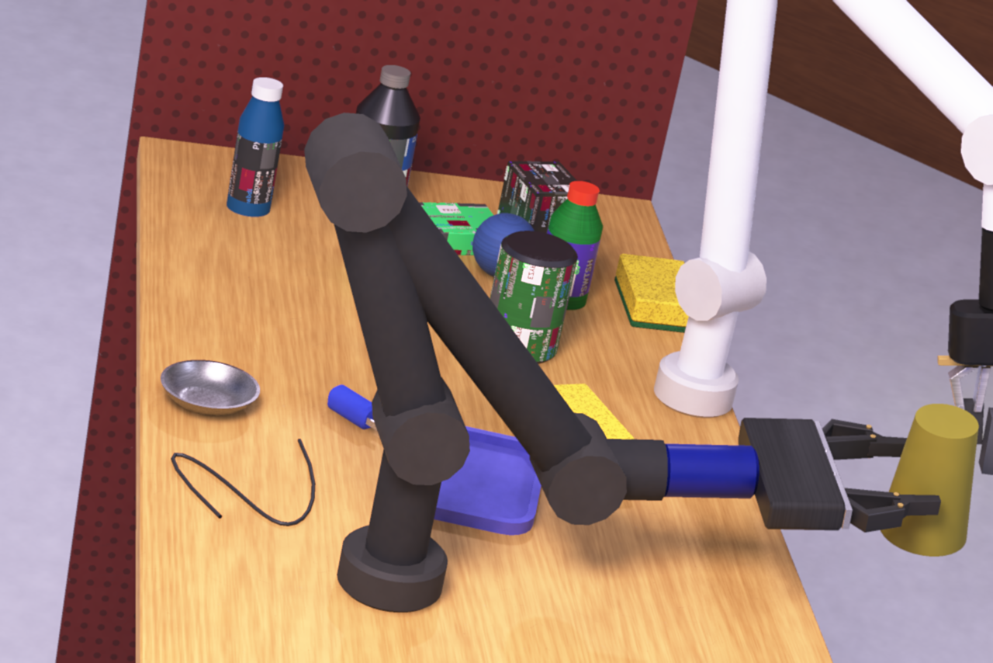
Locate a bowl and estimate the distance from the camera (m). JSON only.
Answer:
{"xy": [209, 387], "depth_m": 2.460}

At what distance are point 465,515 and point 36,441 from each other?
1.919 meters

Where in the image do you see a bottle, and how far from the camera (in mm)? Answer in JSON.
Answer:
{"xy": [257, 150], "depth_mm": 2780}

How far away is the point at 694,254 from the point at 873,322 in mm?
370

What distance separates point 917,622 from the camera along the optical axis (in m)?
4.138

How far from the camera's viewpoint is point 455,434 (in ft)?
6.984

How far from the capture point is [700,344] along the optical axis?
2578 mm

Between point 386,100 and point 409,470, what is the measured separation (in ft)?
2.516

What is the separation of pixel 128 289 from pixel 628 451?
99.5 cm

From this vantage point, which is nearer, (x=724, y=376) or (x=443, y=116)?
(x=724, y=376)

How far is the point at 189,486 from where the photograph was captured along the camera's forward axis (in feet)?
7.549

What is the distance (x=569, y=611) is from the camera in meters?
2.242

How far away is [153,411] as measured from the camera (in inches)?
94.93

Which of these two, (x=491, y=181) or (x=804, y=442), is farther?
(x=491, y=181)

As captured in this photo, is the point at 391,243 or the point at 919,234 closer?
the point at 391,243

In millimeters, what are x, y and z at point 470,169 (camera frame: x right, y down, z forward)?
(-29, -179, 3051)

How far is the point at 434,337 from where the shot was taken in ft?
8.674

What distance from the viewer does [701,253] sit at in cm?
255.8

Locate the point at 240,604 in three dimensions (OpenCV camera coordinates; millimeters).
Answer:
(-201, 214, 2159)
